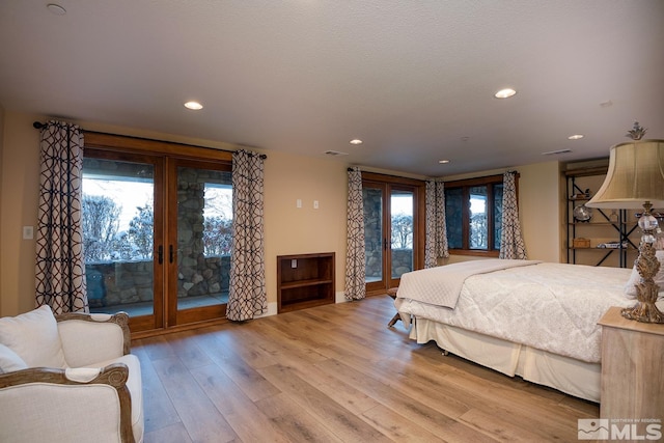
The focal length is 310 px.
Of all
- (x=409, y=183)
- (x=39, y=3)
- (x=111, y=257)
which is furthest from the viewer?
(x=409, y=183)

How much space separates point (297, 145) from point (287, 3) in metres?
2.77

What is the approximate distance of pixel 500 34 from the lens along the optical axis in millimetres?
1828

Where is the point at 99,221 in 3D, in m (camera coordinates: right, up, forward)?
(-2.59, 0.00, 3.47)

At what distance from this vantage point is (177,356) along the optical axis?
120 inches

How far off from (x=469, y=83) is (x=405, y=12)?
1.05m

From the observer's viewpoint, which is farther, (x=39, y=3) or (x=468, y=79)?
(x=468, y=79)

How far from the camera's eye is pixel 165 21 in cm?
172

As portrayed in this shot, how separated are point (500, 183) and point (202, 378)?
5883 millimetres

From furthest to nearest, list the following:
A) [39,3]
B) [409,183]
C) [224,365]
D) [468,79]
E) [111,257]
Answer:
1. [409,183]
2. [111,257]
3. [224,365]
4. [468,79]
5. [39,3]

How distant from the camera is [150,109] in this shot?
9.78 ft

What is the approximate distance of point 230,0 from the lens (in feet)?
5.16

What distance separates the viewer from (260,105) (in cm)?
290

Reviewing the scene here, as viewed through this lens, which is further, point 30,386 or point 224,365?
point 224,365

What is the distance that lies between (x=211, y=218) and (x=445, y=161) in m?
3.87

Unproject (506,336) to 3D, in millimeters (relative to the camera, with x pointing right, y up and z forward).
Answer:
(1411, -929, 2516)

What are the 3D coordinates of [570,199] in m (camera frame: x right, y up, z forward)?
(3.99, 0.37, 5.22)

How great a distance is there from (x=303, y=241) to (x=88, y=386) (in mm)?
3795

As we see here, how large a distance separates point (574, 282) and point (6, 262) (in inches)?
200

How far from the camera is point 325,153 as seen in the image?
4.77m

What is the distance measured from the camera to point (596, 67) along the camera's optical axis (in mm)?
2191

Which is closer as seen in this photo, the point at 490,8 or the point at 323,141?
the point at 490,8

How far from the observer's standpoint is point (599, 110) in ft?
9.73
